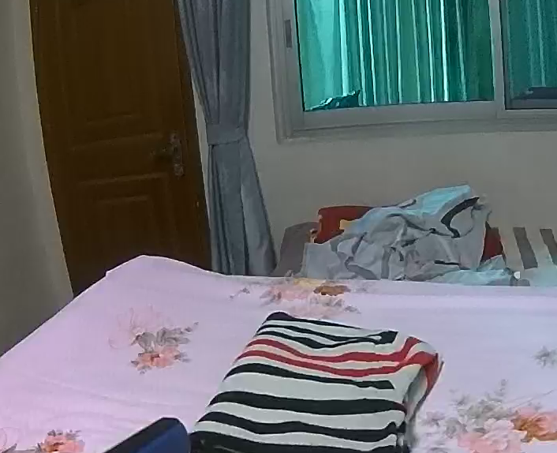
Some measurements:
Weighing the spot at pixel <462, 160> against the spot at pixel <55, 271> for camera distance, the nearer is the spot at pixel <462, 160>.
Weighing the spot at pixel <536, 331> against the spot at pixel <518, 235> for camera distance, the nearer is the spot at pixel <536, 331>.
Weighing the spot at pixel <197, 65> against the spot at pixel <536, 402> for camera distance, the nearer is the spot at pixel <536, 402>.
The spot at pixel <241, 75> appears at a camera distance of 2.30 m.
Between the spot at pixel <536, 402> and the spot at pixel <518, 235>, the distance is 1.59 m.
